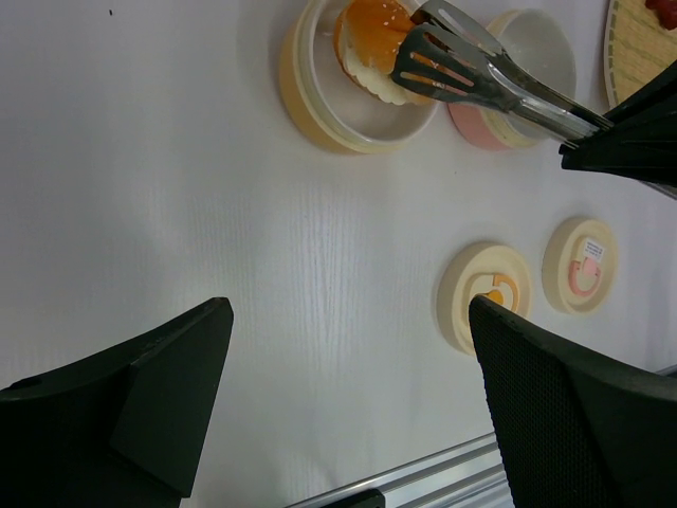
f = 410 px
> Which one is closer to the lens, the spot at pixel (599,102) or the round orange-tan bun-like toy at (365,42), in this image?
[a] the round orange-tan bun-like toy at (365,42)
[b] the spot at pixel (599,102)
a
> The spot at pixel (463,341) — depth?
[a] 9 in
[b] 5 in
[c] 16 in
c
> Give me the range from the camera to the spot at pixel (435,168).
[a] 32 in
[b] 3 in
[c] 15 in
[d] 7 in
c
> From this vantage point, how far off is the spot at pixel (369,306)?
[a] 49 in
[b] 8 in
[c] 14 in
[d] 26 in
c
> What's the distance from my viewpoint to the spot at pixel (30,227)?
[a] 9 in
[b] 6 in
a
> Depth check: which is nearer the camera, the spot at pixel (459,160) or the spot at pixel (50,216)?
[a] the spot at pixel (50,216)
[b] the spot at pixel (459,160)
a
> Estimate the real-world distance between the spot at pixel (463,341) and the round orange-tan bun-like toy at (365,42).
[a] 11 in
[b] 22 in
a
